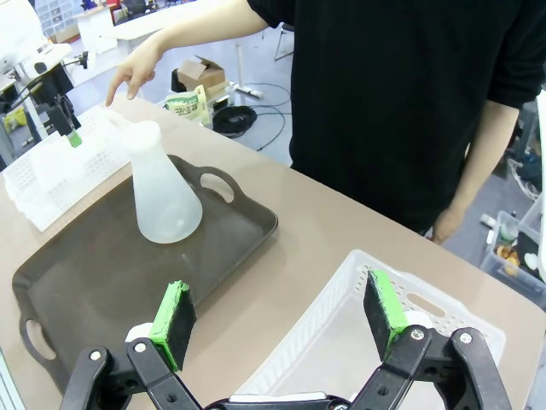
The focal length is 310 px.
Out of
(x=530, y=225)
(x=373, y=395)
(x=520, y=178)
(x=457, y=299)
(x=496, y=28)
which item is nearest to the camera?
(x=373, y=395)

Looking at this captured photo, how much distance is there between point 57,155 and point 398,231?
66.0cm

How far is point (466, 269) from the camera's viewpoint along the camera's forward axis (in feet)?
1.30

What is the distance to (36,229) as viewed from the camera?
483 mm

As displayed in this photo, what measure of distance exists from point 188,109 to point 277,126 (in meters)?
0.66

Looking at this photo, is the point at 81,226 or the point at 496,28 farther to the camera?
the point at 81,226

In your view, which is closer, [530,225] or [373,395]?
[373,395]

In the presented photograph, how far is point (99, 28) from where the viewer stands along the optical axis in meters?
3.78

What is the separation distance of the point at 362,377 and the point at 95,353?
31.7 centimetres

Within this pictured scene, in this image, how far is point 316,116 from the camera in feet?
1.66

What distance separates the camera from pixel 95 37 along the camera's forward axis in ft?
12.61

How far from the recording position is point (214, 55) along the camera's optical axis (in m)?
3.37

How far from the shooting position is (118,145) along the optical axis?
635 millimetres

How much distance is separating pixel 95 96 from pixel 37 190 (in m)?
3.02

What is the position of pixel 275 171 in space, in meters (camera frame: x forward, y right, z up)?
(0.552, 0.003, 0.075)

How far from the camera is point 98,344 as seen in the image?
1.125ft

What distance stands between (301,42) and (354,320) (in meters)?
0.42

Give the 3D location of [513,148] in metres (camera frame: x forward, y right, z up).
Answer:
(1.850, 1.858, 0.502)

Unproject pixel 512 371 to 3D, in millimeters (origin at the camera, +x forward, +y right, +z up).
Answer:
(286, 321, -212)

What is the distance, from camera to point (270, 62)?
3068 millimetres

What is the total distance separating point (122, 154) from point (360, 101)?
0.50 meters

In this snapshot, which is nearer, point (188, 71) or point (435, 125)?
point (435, 125)

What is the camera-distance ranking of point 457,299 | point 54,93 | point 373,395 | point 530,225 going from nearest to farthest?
point 373,395 < point 457,299 < point 54,93 < point 530,225
